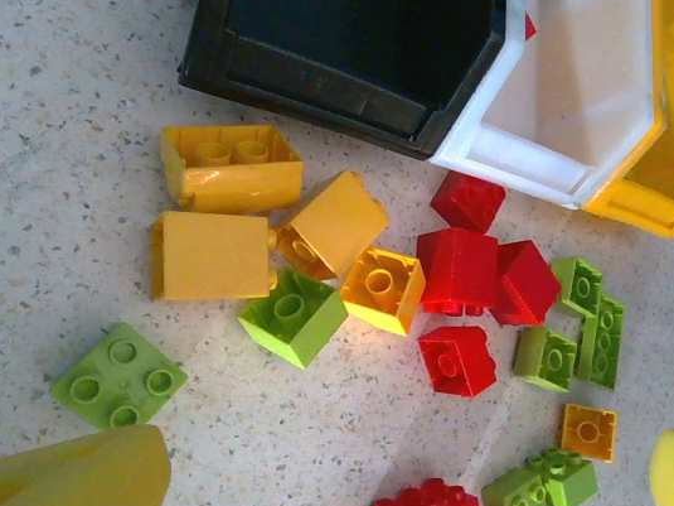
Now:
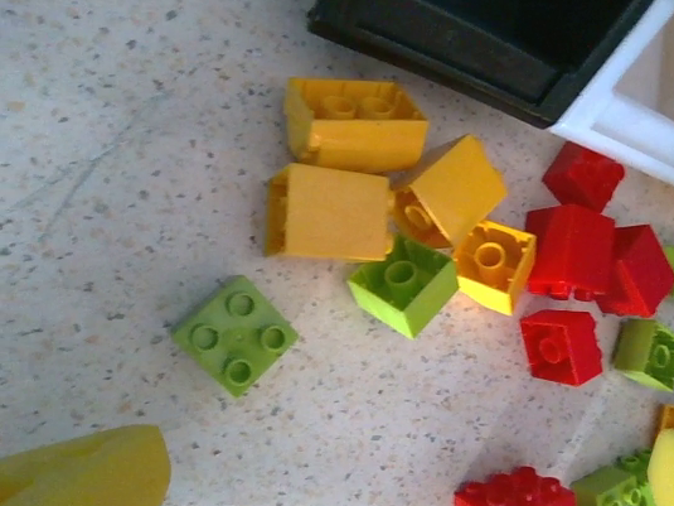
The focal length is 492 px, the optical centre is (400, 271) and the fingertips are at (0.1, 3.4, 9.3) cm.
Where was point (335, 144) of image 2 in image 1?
[210, 189]
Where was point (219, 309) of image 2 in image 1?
[100, 358]
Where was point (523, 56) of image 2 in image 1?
[393, 97]
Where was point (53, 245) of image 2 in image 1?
out of view
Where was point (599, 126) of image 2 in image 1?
[474, 155]
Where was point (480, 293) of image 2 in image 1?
[374, 317]
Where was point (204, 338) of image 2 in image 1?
[84, 390]
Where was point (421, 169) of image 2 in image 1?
[302, 206]
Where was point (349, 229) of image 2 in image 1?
[230, 269]
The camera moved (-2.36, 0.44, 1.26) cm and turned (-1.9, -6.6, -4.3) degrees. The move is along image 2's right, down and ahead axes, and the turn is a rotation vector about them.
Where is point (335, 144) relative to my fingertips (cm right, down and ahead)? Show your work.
In image 1: (210, 189)
Lens distortion: small
With the camera's turn undone = (210, 189) rotated by (1.9, 6.6, 4.3) degrees = (279, 164)
Shift in x = 279 - 335 = -56 px
Pixels from centre = 279 - 400 = -121 px
Depth = (focal length * move right - pixels from centre * move ahead) / shift = (492 * (-2.36) - (-121) * 1.26) / (-56) = (-1161.12 - (-152.46)) / (-56) = -1008.66 / (-56) = 18.0 cm
Right of the camera = (x - centre x) * depth / focal length = (335 - 400) * 18.0 / 492 = -2.4 cm
Down from the camera = (y - centre y) * depth / focal length = (144 - 271) * 18.0 / 492 = -4.6 cm
From the fingertips = (right, down, depth) - fingertips = (-2.4, -4.6, 18.0) - (0.1, 3.4, 9.3) = (-2.5, -8.0, 8.7) cm
If I closed now, would that point be between the fingertips? no
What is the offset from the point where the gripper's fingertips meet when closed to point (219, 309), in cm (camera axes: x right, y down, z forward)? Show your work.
In image 1: (100, 358)
Lens distortion: small
With the camera's turn undone = (100, 358) rotated by (1.9, 6.6, 4.3) degrees = (169, 317)
Shift in x = 169 - 219 = -50 px
Pixels from centre = 169 - 400 = -231 px
Depth = (focal length * move right - pixels from centre * move ahead) / shift = (492 * (-2.36) - (-231) * 1.26) / (-50) = (-1161.12 - (-291.06)) / (-50) = -870.06 / (-50) = 17.4 cm
Right of the camera = (x - centre x) * depth / focal length = (219 - 400) * 17.4 / 492 = -6.4 cm
Down from the camera = (y - centre y) * depth / focal length = (309 - 271) * 17.4 / 492 = 1.3 cm
From the fingertips = (right, down, depth) - fingertips = (-6.4, 1.3, 17.4) - (0.1, 3.4, 9.3) = (-6.5, -2.1, 8.1) cm
If I closed now, would that point be between the fingertips? no
